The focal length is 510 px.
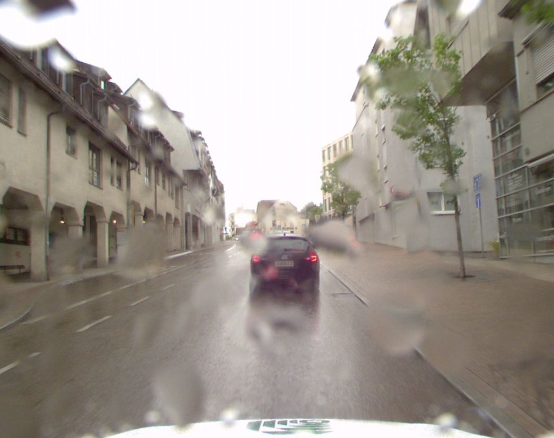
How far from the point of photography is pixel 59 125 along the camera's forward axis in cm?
2014

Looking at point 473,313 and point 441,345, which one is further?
point 473,313

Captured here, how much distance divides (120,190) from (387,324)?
2268 centimetres

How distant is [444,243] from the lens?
29307 millimetres

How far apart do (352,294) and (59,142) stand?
13.8m

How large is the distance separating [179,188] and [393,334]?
41318 mm

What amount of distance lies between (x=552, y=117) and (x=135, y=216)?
2621 cm

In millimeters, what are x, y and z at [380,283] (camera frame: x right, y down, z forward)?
(2727, 1679, 13412)

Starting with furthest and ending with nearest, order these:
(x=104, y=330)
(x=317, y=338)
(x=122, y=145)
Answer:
(x=122, y=145)
(x=317, y=338)
(x=104, y=330)

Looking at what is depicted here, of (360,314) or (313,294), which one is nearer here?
(360,314)

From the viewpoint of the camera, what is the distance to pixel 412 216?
30433 mm

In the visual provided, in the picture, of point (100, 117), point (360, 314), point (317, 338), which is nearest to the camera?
point (360, 314)

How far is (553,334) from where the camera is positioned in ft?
21.7

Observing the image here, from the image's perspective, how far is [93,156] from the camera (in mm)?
24336

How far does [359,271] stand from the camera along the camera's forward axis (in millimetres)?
18545

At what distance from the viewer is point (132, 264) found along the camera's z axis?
2766cm

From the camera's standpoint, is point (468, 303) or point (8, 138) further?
point (8, 138)

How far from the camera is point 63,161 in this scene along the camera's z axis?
20447mm

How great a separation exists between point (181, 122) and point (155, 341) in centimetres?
4318

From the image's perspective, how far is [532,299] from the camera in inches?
368

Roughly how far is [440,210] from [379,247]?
6522 millimetres

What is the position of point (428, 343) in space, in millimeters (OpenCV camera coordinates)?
(1969, 1586, 6605)

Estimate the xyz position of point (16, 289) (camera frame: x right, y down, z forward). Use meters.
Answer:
(-8.00, 2.14, 15.91)
